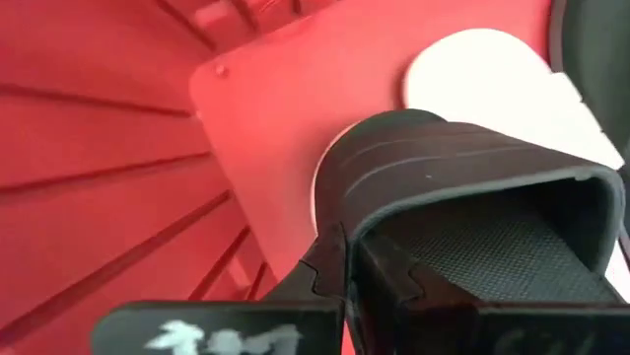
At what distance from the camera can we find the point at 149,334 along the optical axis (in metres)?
0.04

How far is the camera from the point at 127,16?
0.16 meters

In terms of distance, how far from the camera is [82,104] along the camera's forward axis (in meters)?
0.13

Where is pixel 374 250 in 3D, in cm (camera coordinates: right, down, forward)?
(1.5, 1.9, 8.0)

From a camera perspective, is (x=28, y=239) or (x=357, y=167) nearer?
(x=28, y=239)

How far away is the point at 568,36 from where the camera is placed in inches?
8.90

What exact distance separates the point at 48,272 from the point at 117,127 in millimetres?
76

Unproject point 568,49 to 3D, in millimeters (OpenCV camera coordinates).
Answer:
(183, -92, 227)

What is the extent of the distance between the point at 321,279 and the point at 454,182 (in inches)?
2.13

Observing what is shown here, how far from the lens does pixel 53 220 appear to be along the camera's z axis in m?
0.10

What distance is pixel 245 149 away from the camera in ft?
0.83

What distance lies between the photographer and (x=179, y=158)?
19.3cm

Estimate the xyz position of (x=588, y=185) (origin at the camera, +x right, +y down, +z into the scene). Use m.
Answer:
(0.092, 0.003, 0.106)

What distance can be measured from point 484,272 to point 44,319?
13.5 centimetres

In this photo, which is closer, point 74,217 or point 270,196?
point 74,217

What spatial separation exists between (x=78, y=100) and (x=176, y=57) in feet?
0.33

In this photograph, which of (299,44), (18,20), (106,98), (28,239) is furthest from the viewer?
(299,44)

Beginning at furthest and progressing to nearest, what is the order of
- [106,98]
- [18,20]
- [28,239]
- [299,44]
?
[299,44] → [106,98] → [18,20] → [28,239]

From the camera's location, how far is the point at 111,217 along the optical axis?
122 millimetres

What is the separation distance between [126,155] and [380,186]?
116 mm

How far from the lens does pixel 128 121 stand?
0.16m

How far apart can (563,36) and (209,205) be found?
27.6 cm

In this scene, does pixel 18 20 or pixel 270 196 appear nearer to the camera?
pixel 18 20
